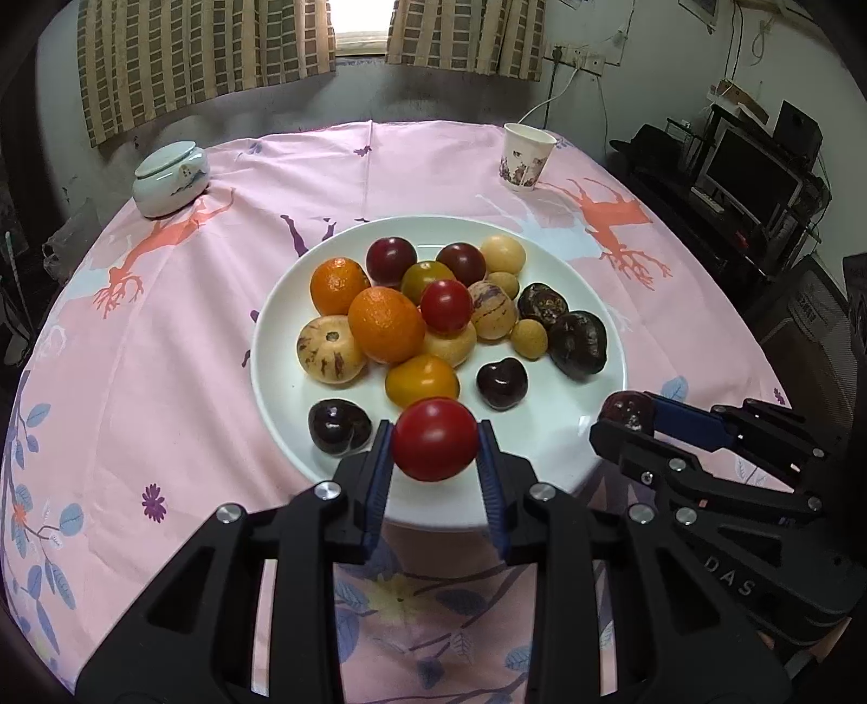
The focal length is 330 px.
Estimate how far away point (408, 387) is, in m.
0.180
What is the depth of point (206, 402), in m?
0.193
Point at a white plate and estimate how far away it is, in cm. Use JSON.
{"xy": [542, 444], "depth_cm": 19.6}
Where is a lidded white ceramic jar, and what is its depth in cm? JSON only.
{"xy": [171, 179], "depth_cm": 31.4}
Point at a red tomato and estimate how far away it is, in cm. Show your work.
Location: (435, 445)
Edges: (391, 445), (478, 432)
Size in the image = √((478 − 391)² + (445 − 432)²) = 88 px
Real size ≈ 3.0 cm
Depth = focal length × real size / size in the image = 330 × 3.0 / 88 = 11.2 cm
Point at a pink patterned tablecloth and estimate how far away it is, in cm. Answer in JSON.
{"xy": [179, 336], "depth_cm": 22.4}
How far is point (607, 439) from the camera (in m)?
0.128
